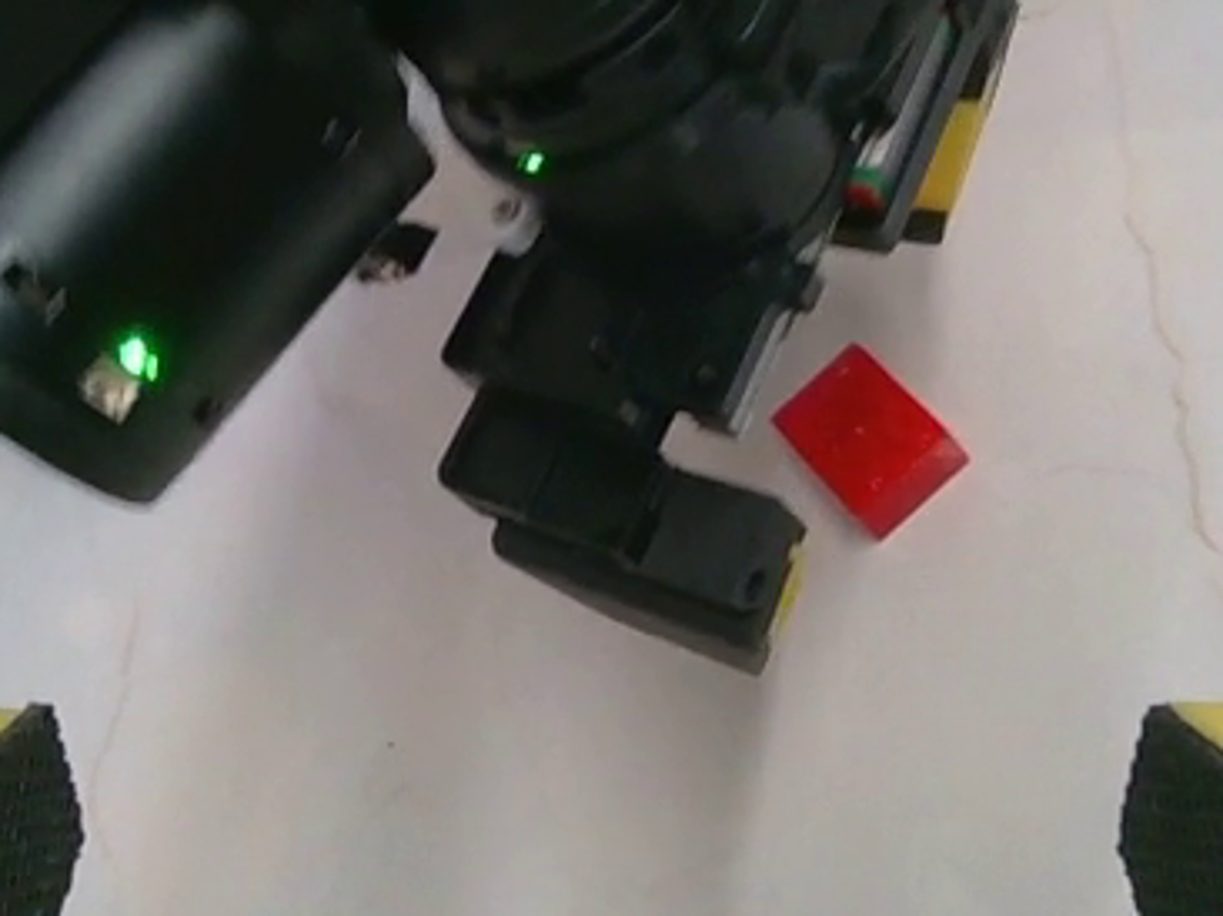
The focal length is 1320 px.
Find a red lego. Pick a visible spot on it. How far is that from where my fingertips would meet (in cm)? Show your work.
Where the fingertips would meet: pixel (591, 774), depth ≈ 9.4 cm
Red lego: pixel (853, 422), depth ≈ 33.3 cm
Ahead = object depth - fingertip depth = 33.3 - 9.4 = 23.9 cm
Right of the fingertips ≈ 7.0 cm
Down from the fingertips ≈ 0.0 cm
Straight-line distance = √(ahead² + right² + down²) = √(23.9² + 7.0² + 0.0²) = 24.9 cm
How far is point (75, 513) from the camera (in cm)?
52.1
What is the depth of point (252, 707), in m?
0.421
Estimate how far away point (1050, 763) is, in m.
0.289
